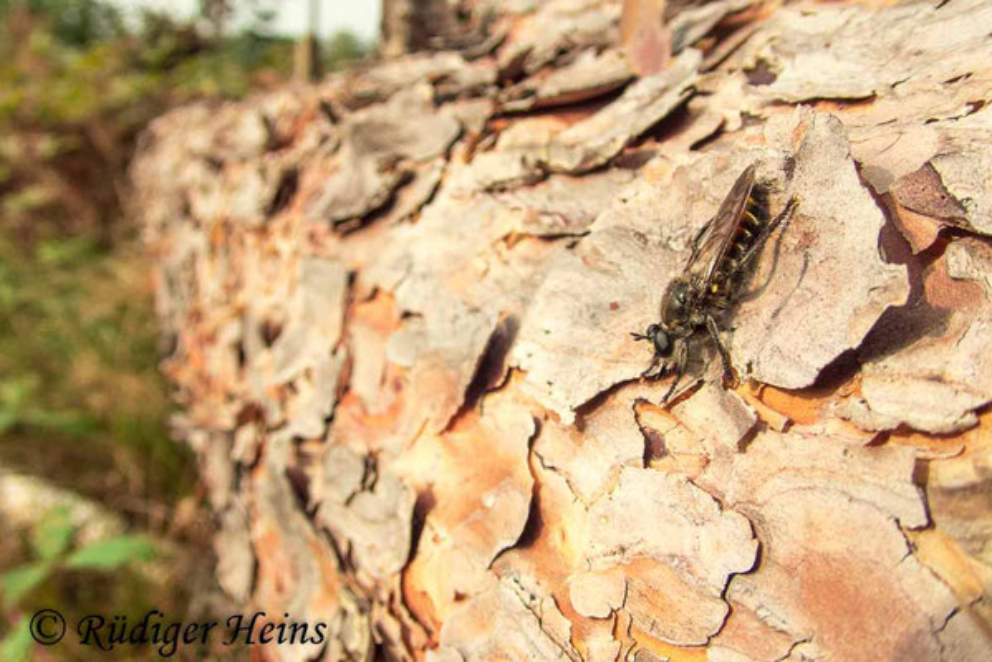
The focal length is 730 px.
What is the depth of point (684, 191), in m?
0.072
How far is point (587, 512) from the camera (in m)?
0.065
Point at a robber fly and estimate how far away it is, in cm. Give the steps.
Position in the image: (711, 278)
Edges: (664, 399), (760, 184)
Size in pixels = sqrt((760 - 664)^2 + (399 - 184)^2) = 235 px
Actual size ≈ 2.1 cm
Distance from the camera = focal length * actual size / size in pixels = 730 * 2.1 / 235 = 6.5 cm
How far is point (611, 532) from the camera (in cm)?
6.3
